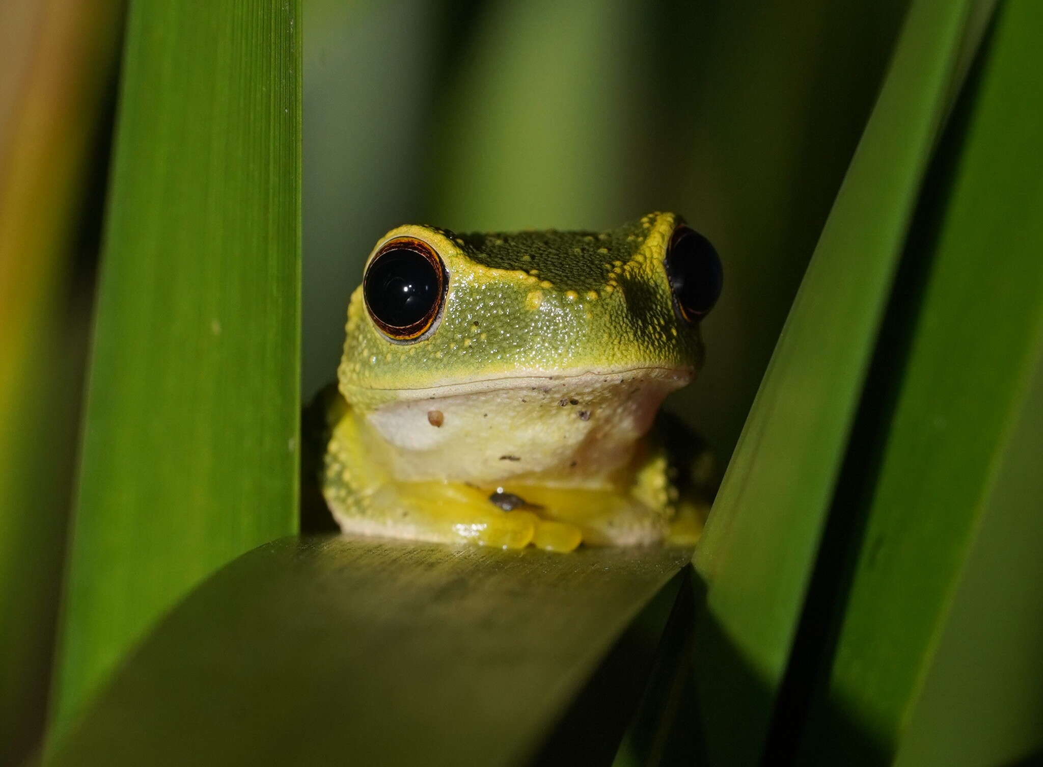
> Let's figure out how wide the green tree frog is. (in millimetres)
16 millimeters.
